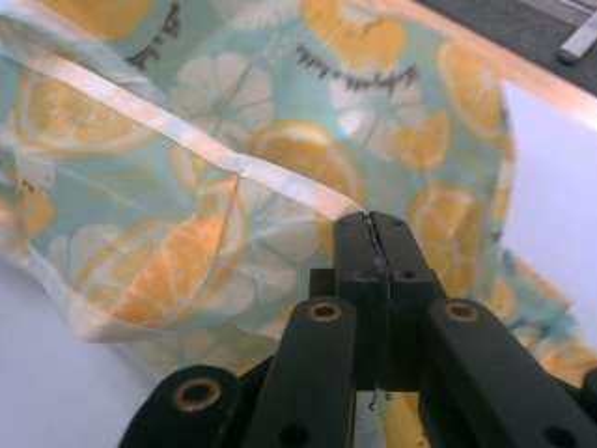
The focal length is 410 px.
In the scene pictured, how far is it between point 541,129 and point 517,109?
1.11 inches

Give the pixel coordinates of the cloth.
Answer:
(221, 187)

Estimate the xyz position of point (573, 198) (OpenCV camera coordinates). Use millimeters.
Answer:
(217, -20, 301)

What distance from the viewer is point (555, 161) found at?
31.8 centimetres

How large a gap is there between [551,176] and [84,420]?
1.238 ft

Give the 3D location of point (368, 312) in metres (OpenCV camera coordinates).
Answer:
(0.014, 0.017, 0.079)

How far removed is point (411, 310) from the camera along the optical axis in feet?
0.26

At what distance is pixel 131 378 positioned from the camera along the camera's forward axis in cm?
27.1

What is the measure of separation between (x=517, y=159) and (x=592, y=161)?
62 mm

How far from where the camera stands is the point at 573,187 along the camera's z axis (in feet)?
1.00

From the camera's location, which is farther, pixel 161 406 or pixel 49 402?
pixel 49 402

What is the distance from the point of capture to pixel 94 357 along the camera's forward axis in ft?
0.92

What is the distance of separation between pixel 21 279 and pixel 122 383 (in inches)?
4.44

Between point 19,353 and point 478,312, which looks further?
point 19,353

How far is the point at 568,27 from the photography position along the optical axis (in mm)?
1281

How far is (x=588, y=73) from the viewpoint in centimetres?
117.5

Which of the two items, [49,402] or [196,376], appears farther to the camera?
[49,402]

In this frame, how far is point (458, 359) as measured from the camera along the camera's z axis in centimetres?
5.8
